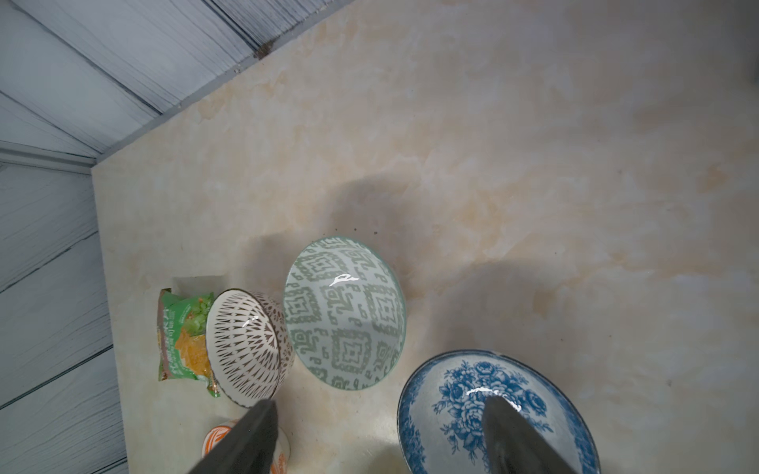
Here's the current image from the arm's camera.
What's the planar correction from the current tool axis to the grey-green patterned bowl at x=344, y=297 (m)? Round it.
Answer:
You'd move 0.03 metres left and 0.07 metres down.
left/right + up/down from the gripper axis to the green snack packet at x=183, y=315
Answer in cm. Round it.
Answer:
Go 26 centimetres left and 15 centimetres down.
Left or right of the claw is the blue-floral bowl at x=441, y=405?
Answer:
From what I can see, right.
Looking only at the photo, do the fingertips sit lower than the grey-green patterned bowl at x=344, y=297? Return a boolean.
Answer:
True.
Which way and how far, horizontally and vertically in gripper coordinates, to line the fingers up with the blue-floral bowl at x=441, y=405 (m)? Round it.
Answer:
It's 0.05 metres right and 0.11 metres down.
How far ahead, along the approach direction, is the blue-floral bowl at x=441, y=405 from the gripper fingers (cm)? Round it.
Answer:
Still 7 centimetres.
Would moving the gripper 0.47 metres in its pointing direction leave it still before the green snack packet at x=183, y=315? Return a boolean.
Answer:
false
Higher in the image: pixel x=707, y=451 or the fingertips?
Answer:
The fingertips are higher in the image.
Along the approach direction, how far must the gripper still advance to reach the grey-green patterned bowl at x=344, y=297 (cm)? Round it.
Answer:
15 centimetres or so.
